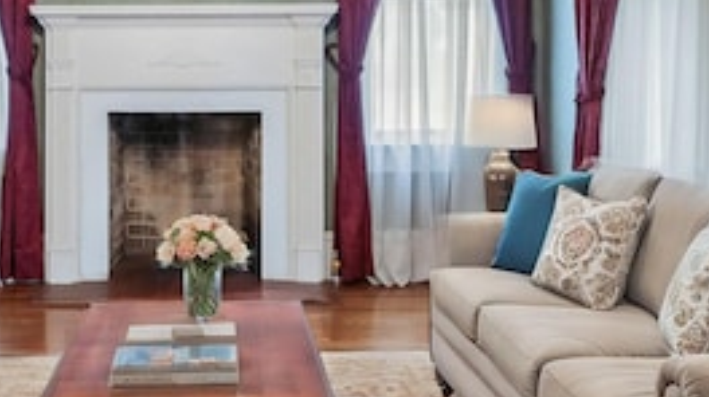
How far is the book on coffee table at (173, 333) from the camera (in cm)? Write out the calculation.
Opposite edges: (125, 334), (236, 332)
Physical size ~ 32.8 cm
Size in the image = sqrt((236 - 125)**2 + (334 - 332)**2) = 111 px
Focal length ~ 1080 px
Depth = focal length * physical size / size in the image = 1080 * 32.8 / 111 = 319.1 cm
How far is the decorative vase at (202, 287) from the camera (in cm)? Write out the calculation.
Opposite edges: (202, 261), (202, 321)
Physical size ~ 18.1 cm
Size in the image = 321 - 261 = 60 px
Depth = focal length * physical size / size in the image = 1080 * 18.1 / 60 = 325.8 cm
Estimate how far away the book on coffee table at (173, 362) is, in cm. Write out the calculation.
Opposite edges: (109, 365), (239, 364)
Physical size ~ 33.6 cm
Size in the image = sqrt((239 - 109)**2 + (365 - 364)**2) = 130 px
Depth = focal length * physical size / size in the image = 1080 * 33.6 / 130 = 279.1 cm
